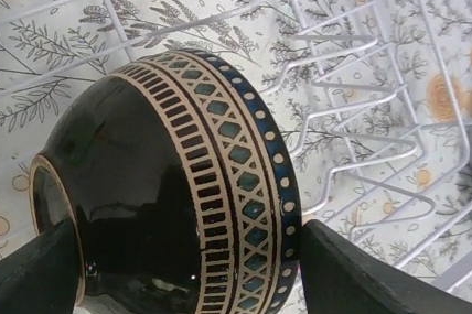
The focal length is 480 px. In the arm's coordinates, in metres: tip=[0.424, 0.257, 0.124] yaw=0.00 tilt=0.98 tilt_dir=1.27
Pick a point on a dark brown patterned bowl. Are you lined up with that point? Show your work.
Dark brown patterned bowl: at (183, 201)
Spot straight below the gripper: (189, 231)
Error right in the image ≈ -0.011 m
Error up in the image ≈ 0.010 m
Image right, in the arm's axes = (cos(yaw), sin(yaw)) = (cos(0.00), sin(0.00)) = (1.000, 0.000)
Image up, in the arm's axes = (-sin(yaw), cos(yaw)) = (0.000, 1.000)
Move = error right × image right + error up × image up = -0.011 × (1.000, 0.000) + 0.010 × (0.000, 1.000) = (-0.011, 0.010) m
New position = tip + move = (0.424, 0.257) + (-0.011, 0.010) = (0.413, 0.267) m
Distance to move = √((-0.011)² + 0.010²) = 0.015 m
Lined up (within 0.02 m)? 0.015 < 0.02, so yes
